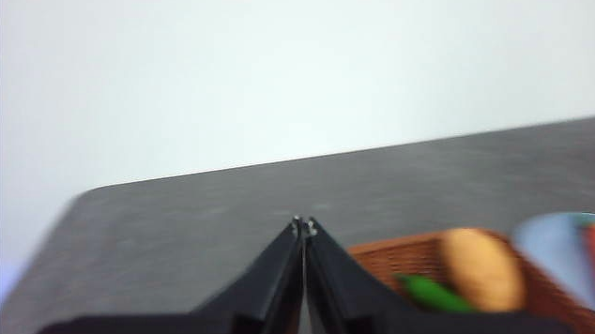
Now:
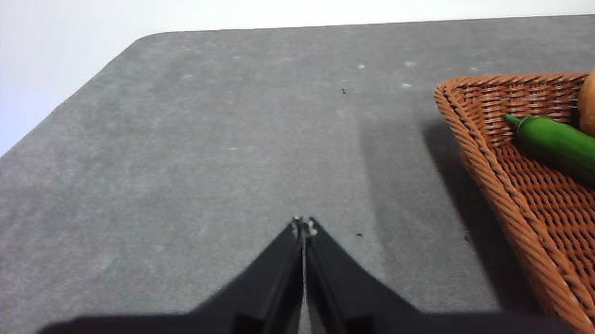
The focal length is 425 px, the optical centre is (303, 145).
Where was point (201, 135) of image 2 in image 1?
hidden
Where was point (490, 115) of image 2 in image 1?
[380, 274]
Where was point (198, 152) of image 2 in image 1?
out of view
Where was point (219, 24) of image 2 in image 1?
[151, 176]
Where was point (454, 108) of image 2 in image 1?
hidden
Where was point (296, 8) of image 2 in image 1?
[220, 156]
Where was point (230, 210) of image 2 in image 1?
out of view
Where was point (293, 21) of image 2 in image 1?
[219, 165]
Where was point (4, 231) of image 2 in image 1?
out of view
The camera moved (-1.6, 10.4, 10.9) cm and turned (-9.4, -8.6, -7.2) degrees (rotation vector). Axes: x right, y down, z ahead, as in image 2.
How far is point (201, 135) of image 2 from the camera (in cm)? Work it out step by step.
In image 1: hidden, so can't triangulate
Depth: about 43.0 cm
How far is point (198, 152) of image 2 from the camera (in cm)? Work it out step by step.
In image 1: out of view, so can't triangulate
Depth: about 40.4 cm
